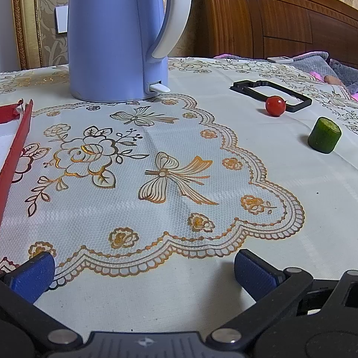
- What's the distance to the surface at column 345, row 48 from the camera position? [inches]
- approximately 50.5 inches
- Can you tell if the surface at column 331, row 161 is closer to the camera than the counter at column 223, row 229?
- no
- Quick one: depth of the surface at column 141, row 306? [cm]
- approximately 12.9 centimetres
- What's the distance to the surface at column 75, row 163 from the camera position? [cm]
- approximately 22.9 centimetres
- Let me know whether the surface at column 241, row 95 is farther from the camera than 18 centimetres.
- yes
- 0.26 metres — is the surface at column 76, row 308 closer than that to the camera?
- yes
